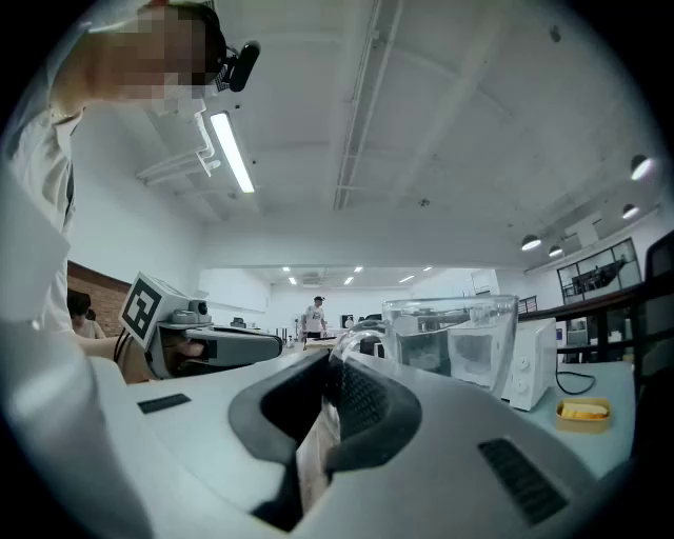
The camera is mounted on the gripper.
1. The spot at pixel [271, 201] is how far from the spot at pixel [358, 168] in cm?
179 cm
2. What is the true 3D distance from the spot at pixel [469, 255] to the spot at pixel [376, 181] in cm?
336 cm
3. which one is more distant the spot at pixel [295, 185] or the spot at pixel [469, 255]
the spot at pixel [469, 255]
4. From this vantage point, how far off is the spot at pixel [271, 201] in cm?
294 cm
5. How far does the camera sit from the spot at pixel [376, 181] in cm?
274 cm
